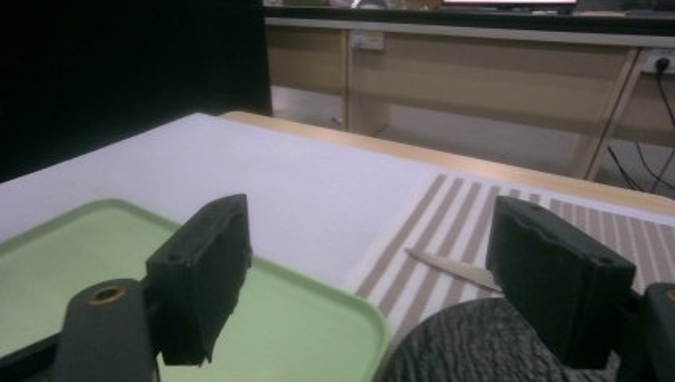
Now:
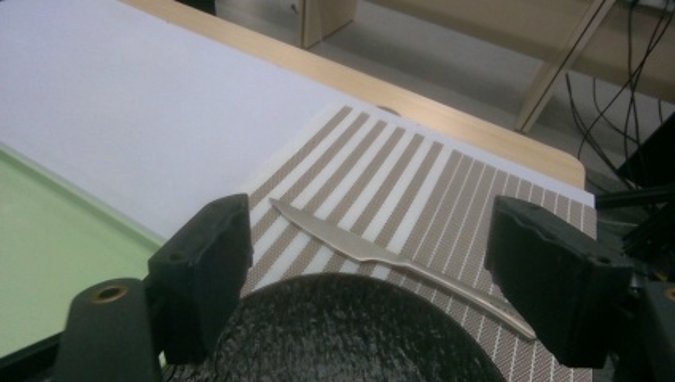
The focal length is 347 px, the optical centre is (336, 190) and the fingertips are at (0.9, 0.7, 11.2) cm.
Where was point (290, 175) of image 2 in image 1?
[415, 230]
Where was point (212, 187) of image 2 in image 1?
[351, 244]
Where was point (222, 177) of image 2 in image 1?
[356, 236]
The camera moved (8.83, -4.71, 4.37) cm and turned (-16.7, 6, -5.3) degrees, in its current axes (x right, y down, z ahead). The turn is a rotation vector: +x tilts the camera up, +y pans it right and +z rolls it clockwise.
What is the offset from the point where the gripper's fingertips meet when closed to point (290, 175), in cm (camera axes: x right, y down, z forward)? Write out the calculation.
Match in image 1: (415, 230)
Lens distortion: small
With the camera's turn undone = (415, 230) rotated by (16.7, -6, 5.3) degrees = (378, 134)
Parallax in x = 378 - 290 = 88 px
Pixels from centre = 378 - 336 = 42 px
Depth = (focal length · move right - pixels from centre · move ahead) / parallax = (347 · 8.83 - 42 · 4.37) / 88 = (3064.01 - 183.54) / 88 = 2880.47 / 88 = 32.7 cm
Right of the camera = (x - centre x) · depth / focal length = (290 - 336) · 32.7 / 347 = -4.3 cm
Down from the camera = (y - centre y) · depth / focal length = (175 - 190) · 32.7 / 347 = -1.4 cm
From the fingertips = (right, down, depth) - fingertips = (-4.3, -1.4, 32.7) - (0.9, 0.7, 11.2) = (-5.2, -2.1, 21.5) cm
Is that point where the fingertips would close? no
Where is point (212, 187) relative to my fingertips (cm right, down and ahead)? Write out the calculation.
Match in image 1: (351, 244)
Lens distortion: small
With the camera's turn undone = (351, 244) rotated by (16.7, -6, 5.3) degrees = (314, 142)
Parallax in x = 314 - 212 = 102 px
Pixels from centre = 314 - 336 = -22 px
Depth = (focal length · move right - pixels from centre · move ahead) / parallax = (347 · 8.83 - (-22) · 4.37) / 102 = (3064.01 - (-96.14)) / 102 = 3160.15 / 102 = 31.0 cm
Right of the camera = (x - centre x) · depth / focal length = (212 - 336) · 31.0 / 347 = -11.1 cm
Down from the camera = (y - centre y) · depth / focal length = (187 - 190) · 31.0 / 347 = -0.3 cm
From the fingertips = (right, down, depth) - fingertips = (-11.1, -0.3, 31.0) - (0.9, 0.7, 11.2) = (-12.0, -1.0, 19.8) cm
Is that point where the fingertips would close? no
